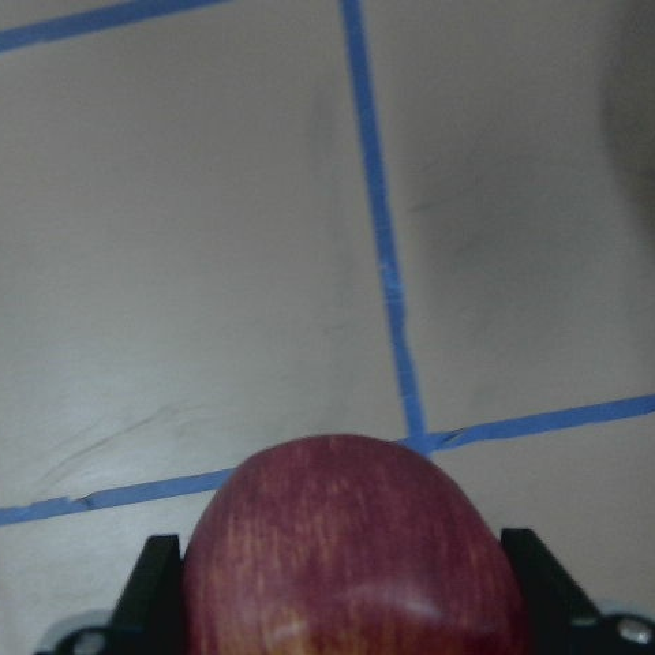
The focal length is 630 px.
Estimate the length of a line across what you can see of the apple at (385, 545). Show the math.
Physical size ≈ 6.8 cm
Opposite edges: (188, 545), (498, 545)
Size in pixels = 498 - 188 = 310 px
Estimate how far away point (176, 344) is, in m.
0.33
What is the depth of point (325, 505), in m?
0.13
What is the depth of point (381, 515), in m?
0.13
